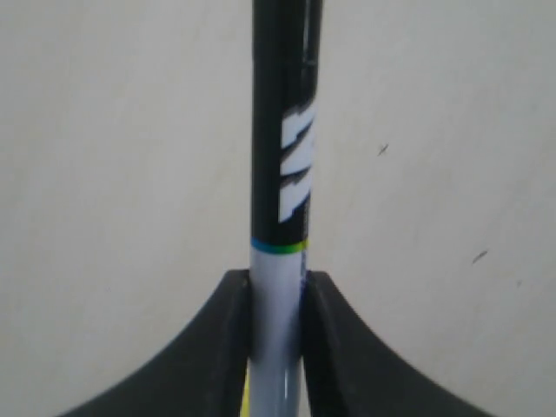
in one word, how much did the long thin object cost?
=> unknown
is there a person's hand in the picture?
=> no, no hand in view
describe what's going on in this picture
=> a slim, pen-like object stands out in the middle of a slightly blurry close-up, running up and out of the top of the frame. dark gripper fingers come in from the bottom on both sides of it. behind it is a plain, pale surface with a couple of small dark marks.
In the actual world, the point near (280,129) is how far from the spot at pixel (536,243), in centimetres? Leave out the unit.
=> 28.4
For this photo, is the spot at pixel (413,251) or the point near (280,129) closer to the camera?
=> point near (280,129)
